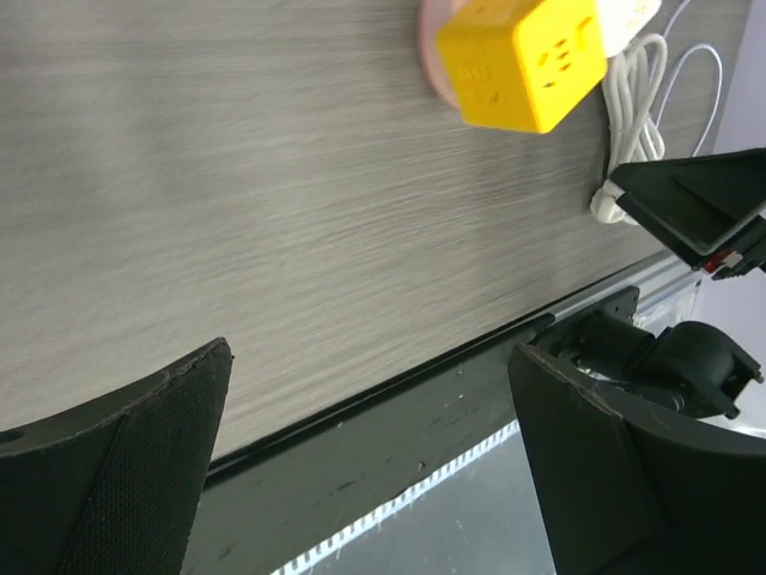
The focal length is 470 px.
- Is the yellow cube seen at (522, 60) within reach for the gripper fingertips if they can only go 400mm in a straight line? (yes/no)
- Yes.
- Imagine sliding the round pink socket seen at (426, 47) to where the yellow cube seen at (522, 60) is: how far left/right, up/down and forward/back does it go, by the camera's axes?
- Right: 39mm; down: 39mm; back: 64mm.
